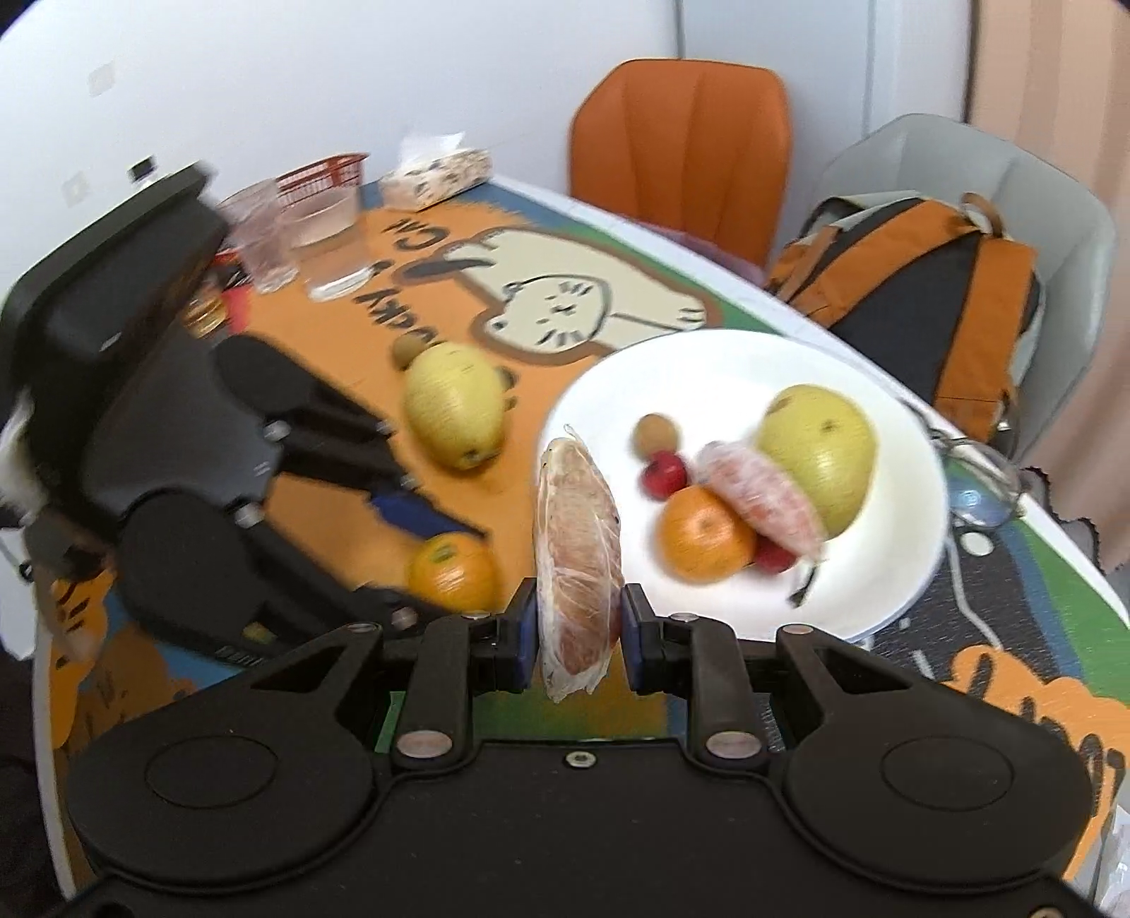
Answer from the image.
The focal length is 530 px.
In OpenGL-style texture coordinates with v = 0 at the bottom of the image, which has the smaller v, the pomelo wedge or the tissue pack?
the pomelo wedge

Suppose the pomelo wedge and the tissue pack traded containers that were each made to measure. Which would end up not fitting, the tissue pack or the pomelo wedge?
the tissue pack

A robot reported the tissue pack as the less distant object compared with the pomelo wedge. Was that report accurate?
no

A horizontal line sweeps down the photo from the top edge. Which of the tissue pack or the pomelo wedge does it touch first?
the tissue pack

